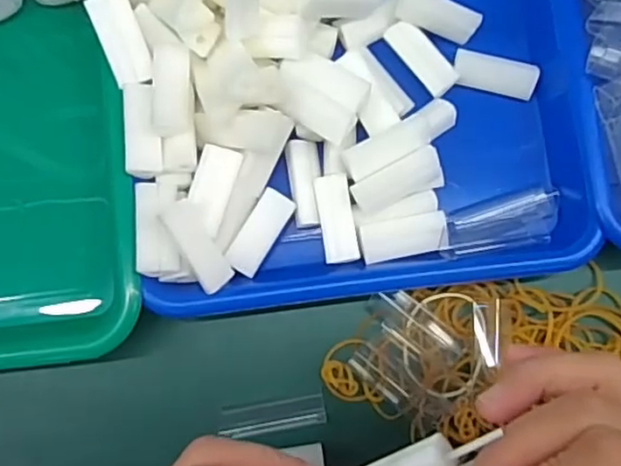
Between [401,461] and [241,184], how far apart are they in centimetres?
16.7

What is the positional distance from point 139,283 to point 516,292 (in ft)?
0.639

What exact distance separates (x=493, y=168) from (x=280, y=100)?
0.125 m

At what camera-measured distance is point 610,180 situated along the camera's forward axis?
316 millimetres

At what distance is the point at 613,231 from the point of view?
1.020ft

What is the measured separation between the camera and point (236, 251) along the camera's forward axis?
323 mm

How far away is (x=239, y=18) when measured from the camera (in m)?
0.304

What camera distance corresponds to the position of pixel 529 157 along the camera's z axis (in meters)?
0.346

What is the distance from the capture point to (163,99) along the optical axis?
310 millimetres

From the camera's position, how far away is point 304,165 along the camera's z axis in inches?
13.04

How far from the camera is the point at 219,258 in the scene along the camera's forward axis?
12.33 inches

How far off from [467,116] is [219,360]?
0.190 meters

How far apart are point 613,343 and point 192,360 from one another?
0.223m

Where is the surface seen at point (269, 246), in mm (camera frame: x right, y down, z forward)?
(-20, 7, 328)

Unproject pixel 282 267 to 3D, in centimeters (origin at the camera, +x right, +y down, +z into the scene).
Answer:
(-1.4, 1.8, 32.8)

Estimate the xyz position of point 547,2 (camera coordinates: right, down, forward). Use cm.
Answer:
(13.1, -12.6, 33.8)

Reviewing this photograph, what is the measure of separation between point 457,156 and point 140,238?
17.5 cm

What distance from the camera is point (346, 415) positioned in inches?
12.93
